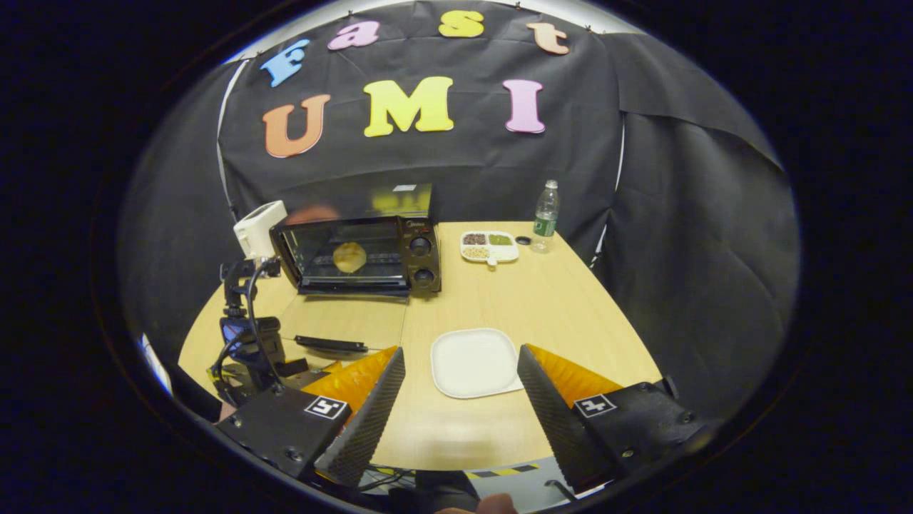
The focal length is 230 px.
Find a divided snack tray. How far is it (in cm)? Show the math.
Location: (489, 246)
Endpoints: (460, 248), (518, 248)
Apparent size = 518 - 460 = 58 px
Actual size ≈ 15.9 cm
Distance from the camera = focal length · actual size / apparent size = 230 · 15.9 / 58 = 63.1 cm
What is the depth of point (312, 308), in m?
0.43
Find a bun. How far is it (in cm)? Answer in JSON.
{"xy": [349, 257], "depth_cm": 46.4}
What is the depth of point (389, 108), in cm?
67.5
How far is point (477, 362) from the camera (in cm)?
33.9
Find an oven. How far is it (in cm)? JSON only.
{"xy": [421, 257], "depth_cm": 42.2}
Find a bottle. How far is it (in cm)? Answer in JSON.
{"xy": [546, 214], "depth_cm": 56.0}
